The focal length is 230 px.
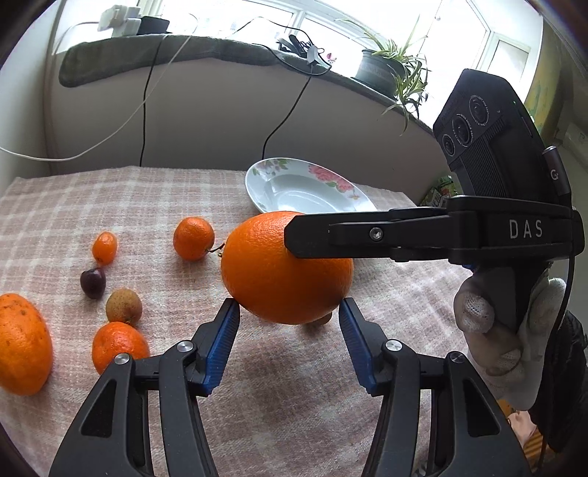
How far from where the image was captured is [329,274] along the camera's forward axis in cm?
10.5

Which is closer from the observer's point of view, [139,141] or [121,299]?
[121,299]

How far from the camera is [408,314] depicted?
0.22 metres

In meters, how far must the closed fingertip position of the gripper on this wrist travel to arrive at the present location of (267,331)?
0.05

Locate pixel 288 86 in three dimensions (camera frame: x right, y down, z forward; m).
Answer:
(-0.003, -0.300, 0.354)

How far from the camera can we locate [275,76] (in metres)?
0.33

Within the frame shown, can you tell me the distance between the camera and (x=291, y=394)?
13.2 centimetres

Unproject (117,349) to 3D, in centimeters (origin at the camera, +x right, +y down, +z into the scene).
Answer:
(-9.4, 5.7, 8.6)

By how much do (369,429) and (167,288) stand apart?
0.639ft

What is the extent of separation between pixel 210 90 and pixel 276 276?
37.5cm

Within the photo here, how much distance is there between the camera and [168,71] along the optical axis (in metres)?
0.25

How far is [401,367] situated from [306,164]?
1.024 ft

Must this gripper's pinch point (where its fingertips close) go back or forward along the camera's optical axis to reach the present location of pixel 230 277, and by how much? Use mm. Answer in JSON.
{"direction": "back", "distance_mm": 21}

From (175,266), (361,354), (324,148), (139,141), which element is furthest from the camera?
(324,148)

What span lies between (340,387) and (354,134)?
52.1 cm

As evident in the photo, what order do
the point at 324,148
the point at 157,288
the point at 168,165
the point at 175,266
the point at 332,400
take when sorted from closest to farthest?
the point at 332,400 < the point at 157,288 < the point at 175,266 < the point at 168,165 < the point at 324,148

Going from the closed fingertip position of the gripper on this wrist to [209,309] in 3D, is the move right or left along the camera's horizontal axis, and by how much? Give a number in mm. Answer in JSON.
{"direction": "left", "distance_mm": 62}

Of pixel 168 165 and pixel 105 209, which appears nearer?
pixel 105 209

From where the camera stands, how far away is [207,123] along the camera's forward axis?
0.35 meters

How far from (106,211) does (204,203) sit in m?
0.12

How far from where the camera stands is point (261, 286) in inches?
4.04

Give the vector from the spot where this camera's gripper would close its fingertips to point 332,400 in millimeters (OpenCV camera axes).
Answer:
(31, 81, 5)

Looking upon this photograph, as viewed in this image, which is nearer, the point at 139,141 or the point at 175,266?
the point at 175,266

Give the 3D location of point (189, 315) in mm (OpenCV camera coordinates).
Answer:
(-75, 54, 152)

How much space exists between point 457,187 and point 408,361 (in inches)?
38.87

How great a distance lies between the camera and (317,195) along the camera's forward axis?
318 mm

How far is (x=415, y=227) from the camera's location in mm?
66
